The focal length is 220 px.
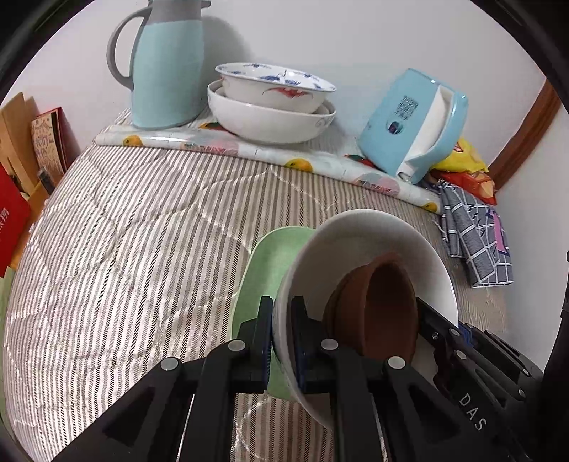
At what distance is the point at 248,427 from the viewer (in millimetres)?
132

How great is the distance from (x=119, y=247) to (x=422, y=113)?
1.426ft

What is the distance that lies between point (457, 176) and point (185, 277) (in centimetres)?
53.1

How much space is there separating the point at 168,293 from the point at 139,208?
10.7cm

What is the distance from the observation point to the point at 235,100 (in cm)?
23.2

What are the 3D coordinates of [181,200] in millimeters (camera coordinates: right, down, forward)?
(-112, -52, 224)

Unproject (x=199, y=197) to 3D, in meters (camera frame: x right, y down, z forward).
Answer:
(-0.093, -0.056, 0.232)

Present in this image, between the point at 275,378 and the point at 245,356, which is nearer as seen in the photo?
the point at 245,356

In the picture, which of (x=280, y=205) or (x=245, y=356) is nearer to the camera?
(x=245, y=356)

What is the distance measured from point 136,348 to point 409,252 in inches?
8.86

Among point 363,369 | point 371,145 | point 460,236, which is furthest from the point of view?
point 371,145

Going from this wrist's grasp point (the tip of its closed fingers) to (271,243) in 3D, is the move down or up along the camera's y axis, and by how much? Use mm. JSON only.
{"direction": "up", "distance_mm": 37}

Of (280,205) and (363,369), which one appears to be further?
(280,205)

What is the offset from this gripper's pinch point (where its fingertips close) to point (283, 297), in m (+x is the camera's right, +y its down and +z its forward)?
(0.001, -0.016, -0.049)

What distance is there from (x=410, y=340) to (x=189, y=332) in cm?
16.8

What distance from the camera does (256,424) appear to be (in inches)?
5.31

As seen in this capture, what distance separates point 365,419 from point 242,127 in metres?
0.288

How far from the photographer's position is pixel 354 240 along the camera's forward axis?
0.125 m

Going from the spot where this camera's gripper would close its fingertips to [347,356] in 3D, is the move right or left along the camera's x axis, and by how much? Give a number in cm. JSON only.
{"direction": "right", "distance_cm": 2.5}

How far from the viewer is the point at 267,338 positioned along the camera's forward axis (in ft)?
0.272

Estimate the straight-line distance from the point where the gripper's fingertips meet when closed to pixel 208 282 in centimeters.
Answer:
8.7

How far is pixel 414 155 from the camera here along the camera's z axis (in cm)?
27.3

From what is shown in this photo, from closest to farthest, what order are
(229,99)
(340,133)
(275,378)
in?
(275,378), (229,99), (340,133)

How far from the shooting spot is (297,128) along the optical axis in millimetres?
242

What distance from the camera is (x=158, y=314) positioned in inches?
6.42

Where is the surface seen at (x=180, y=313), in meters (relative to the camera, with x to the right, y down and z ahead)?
(-0.087, 0.057, 0.168)

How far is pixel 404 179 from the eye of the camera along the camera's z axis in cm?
31.2
